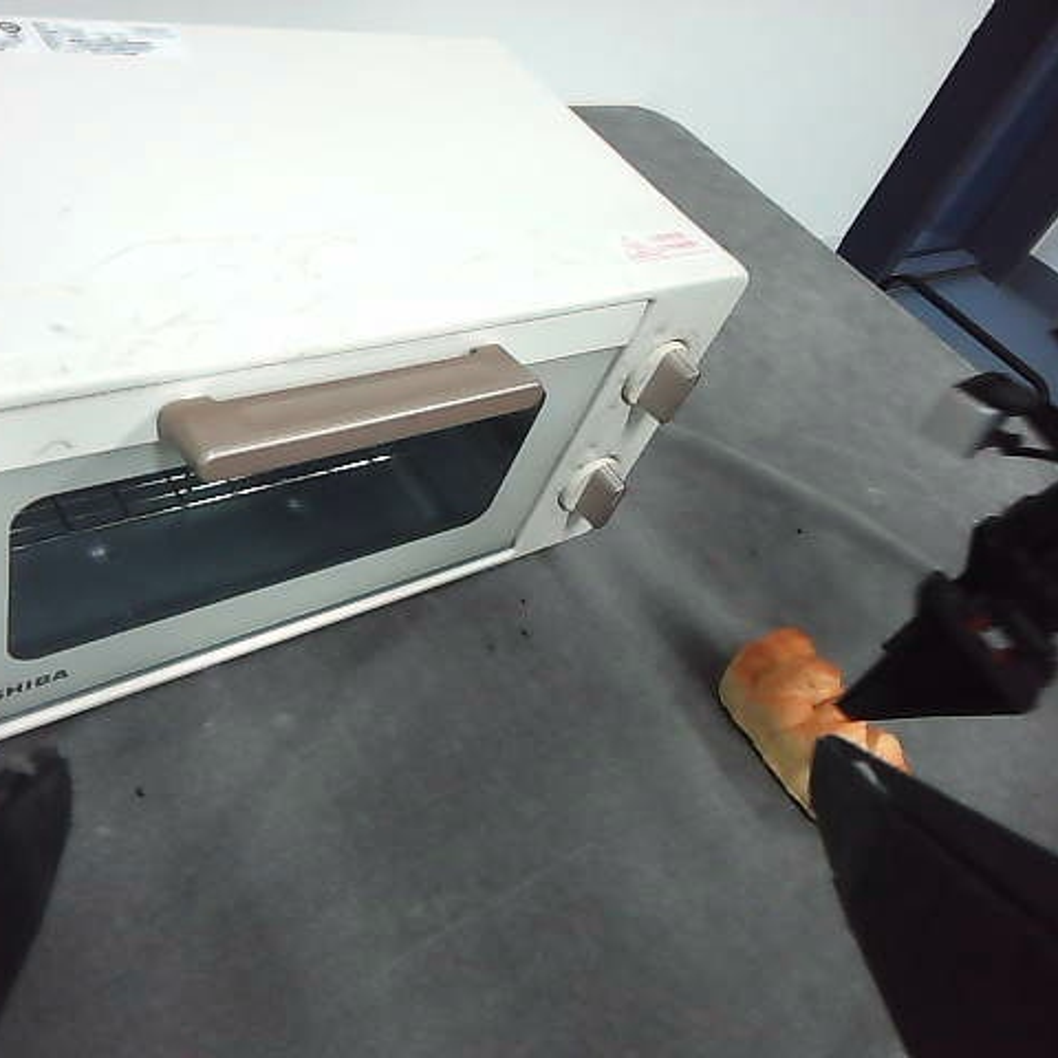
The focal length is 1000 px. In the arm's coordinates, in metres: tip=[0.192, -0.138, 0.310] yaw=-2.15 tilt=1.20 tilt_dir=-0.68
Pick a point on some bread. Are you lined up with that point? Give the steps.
Bread: pixel (794, 702)
Going straight down, the gripper lands: below the picture
Error right in the picture: about 0.243 m
Error up in the picture: about 0.238 m
Picture right, in the arm's axes = (cos(yaw), sin(yaw)) = (cos(-2.15), sin(-2.15)) = (-0.547, -0.837)
Picture up, in the arm's axes = (-sin(yaw), cos(yaw)) = (0.837, -0.547)
Move = error right * picture right + error up * picture up = 0.243 * (-0.547, -0.837) + 0.238 * (0.837, -0.547) = (0.066, -0.334) m
New position = tip + move = (0.192, -0.138) + (0.066, -0.334) = (0.258, -0.472) m
Length of the move = sqrt(0.066^2 + (-0.334)^2) = 0.340 m
Lined up (within 0.02 m)? 0.340 >= 0.02, so no
